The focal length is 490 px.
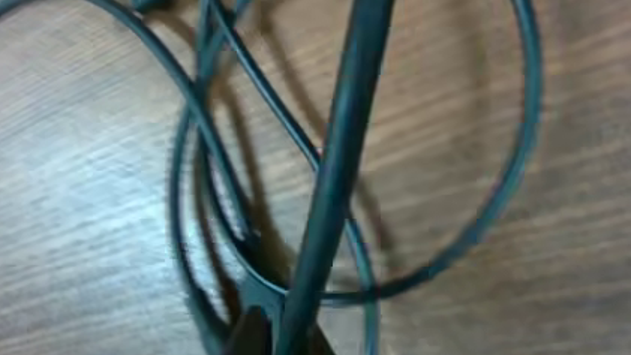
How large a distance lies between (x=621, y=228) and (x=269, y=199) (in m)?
0.084

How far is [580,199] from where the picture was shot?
0.113 meters

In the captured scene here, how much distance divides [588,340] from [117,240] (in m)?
0.131

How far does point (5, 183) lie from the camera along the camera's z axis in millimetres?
170

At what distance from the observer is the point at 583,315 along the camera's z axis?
113 mm

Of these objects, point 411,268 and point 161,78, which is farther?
point 161,78

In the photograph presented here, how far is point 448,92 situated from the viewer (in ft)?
0.399

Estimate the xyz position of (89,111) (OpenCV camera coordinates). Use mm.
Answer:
(-76, -22, 158)

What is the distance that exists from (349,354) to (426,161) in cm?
5.4

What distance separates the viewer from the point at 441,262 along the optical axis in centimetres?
12.1

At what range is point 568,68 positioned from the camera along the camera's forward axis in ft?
0.371

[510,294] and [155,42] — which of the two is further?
[155,42]

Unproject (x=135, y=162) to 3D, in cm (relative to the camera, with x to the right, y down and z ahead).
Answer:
(-5.7, -0.5, 15.1)

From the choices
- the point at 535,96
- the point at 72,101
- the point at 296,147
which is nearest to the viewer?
the point at 535,96

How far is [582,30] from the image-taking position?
0.112 meters

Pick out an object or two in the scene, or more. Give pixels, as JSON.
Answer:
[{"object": "cables", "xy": [352, 80]}]

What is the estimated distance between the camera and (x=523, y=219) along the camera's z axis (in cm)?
11.7

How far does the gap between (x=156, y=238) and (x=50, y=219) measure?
45mm
